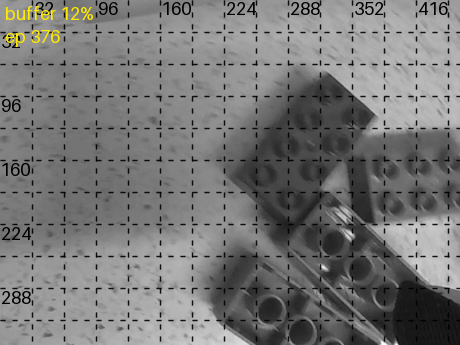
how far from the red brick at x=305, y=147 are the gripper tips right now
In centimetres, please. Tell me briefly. That's about 10.9 cm.
